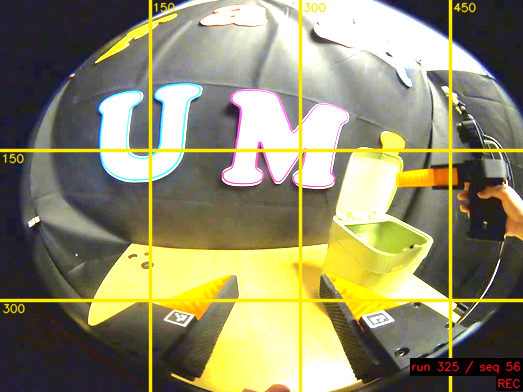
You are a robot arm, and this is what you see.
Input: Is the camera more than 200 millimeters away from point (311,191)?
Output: yes
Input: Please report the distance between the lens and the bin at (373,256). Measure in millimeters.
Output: 231
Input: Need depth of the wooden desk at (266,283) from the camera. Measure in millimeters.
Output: 479
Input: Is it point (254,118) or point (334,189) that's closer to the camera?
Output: point (254,118)
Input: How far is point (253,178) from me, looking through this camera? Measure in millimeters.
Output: 489
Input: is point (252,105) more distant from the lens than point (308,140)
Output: no
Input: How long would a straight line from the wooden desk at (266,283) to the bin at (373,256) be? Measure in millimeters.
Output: 358
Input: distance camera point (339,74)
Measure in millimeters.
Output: 402
